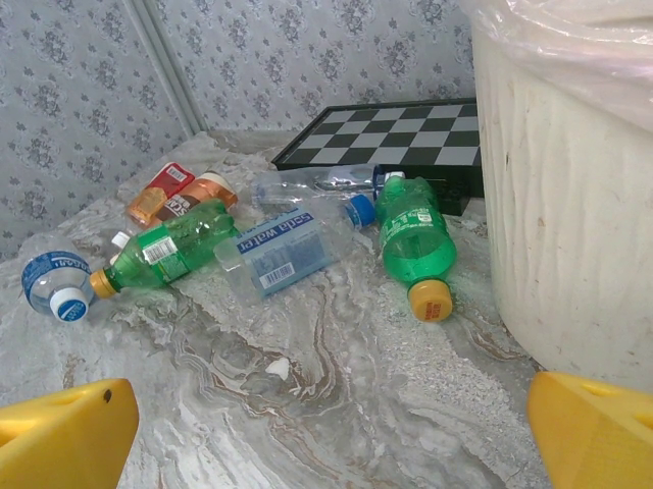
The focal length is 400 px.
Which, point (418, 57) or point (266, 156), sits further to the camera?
point (266, 156)

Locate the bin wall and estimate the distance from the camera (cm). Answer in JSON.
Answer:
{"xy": [561, 204], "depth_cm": 17.9}

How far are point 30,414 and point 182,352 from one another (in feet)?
1.003

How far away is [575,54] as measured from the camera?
13.4 cm

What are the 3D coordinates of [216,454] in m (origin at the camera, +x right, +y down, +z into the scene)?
(-0.078, 0.147, 0.277)

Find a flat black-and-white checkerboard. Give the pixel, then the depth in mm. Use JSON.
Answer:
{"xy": [398, 133], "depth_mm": 511}

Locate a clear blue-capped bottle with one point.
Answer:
(56, 280)

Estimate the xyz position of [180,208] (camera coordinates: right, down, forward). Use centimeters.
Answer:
(-17.5, -4.3, 47.1)

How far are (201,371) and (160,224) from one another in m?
0.174

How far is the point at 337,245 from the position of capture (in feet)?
1.277

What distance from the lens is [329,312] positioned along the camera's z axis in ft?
1.172

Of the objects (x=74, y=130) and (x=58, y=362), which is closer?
(x=58, y=362)

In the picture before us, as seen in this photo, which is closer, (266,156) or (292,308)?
(292,308)

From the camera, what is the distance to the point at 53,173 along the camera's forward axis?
0.674 meters

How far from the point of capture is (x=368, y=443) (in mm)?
258

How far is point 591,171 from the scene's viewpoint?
6.17 inches

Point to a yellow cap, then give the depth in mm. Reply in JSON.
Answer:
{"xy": [431, 302], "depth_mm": 287}

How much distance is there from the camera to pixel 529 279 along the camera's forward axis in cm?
23.1

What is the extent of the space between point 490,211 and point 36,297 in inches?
16.91

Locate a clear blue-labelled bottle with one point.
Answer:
(277, 256)

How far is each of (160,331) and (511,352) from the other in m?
0.314

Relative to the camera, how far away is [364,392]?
0.943 feet
